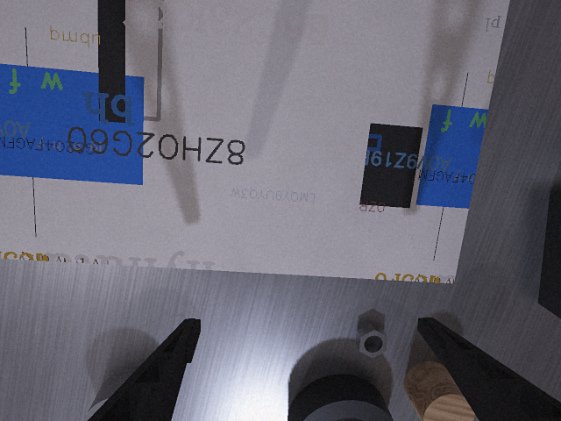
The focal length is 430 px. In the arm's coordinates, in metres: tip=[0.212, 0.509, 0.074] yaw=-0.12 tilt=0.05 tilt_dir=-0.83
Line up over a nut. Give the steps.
Nut: at (374, 346)
Spot straight below the gripper: (300, 289)
Error right in the image: about 0.036 m
Error up in the image: about -0.028 m
Image right, in the arm's axes = (cos(yaw), sin(yaw)) = (cos(-0.12), sin(-0.12)) = (0.993, -0.120)
Image up, in the arm's axes = (-sin(yaw), cos(yaw)) = (0.120, 0.993)
Move = error right * image right + error up * image up = 0.036 * (0.993, -0.120) + (-0.028) * (0.120, 0.993) = (0.032, -0.032) m
New position = tip + move = (0.212, 0.509) + (0.032, -0.032) = (0.244, 0.477) m
Length of the move = sqrt(0.032^2 + (-0.032)^2) = 0.045 m
Lined up to begin with (within 0.02 m)? 0.045 >= 0.02, so no
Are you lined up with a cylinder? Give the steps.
Cylinder: at (436, 394)
Spot straight below the gripper: (300, 289)
Error right in the image: about 0.059 m
Error up in the image: about -0.040 m
Image right, in the arm's axes = (cos(yaw), sin(yaw)) = (cos(-0.12), sin(-0.12)) = (0.993, -0.120)
Image up, in the arm's axes = (-sin(yaw), cos(yaw)) = (0.120, 0.993)
Move = error right * image right + error up * image up = 0.059 * (0.993, -0.120) + (-0.040) * (0.120, 0.993) = (0.054, -0.047) m
New position = tip + move = (0.212, 0.509) + (0.054, -0.047) = (0.266, 0.462) m
Length of the move = sqrt(0.054^2 + (-0.047)^2) = 0.072 m
Lined up (within 0.02 m)? 0.072 >= 0.02, so no
